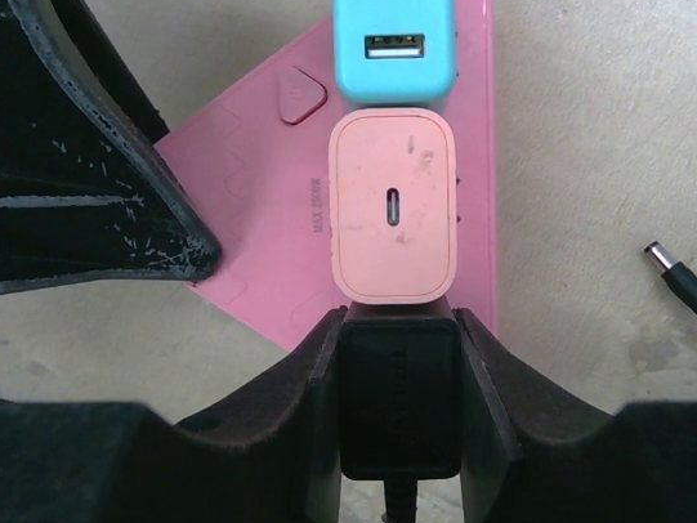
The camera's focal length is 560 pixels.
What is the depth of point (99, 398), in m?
0.224
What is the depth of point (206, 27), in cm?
20.7
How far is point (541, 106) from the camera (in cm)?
18.8
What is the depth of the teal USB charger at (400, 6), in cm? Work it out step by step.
Actual size ≈ 2.4 cm
Edges: (334, 9), (454, 5)
Size in the image = sqrt((454 - 334)^2 + (9 - 5)^2) = 120 px
Depth = focal length * actual size / size in the image = 560 * 2.4 / 120 = 11.2 cm
